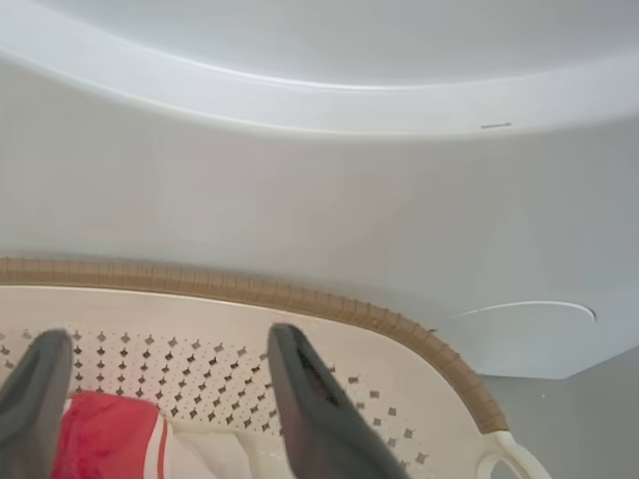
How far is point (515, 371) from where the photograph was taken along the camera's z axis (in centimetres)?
42.2

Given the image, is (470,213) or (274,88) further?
(470,213)

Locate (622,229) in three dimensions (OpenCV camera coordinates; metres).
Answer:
(0.125, -0.004, 0.256)

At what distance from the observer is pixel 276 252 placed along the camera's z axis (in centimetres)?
23.2

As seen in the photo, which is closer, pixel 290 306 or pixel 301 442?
pixel 301 442

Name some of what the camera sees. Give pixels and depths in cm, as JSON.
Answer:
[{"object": "clothes", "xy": [113, 472], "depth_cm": 24.8}]

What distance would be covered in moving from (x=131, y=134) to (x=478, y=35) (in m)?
0.110

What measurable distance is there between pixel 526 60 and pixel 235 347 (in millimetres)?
173

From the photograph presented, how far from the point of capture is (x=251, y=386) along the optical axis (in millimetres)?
291

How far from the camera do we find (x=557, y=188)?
22.1cm

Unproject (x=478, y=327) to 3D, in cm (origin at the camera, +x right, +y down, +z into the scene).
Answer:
(9.0, 5.2, 33.6)

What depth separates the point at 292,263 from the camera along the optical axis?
0.794 ft

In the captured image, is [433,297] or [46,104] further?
[433,297]

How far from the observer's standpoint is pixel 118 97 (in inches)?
5.66

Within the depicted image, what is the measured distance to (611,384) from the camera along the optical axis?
46.2 cm

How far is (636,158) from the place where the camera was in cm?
21.1

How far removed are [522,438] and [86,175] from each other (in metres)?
0.361

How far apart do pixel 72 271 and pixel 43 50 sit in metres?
0.106
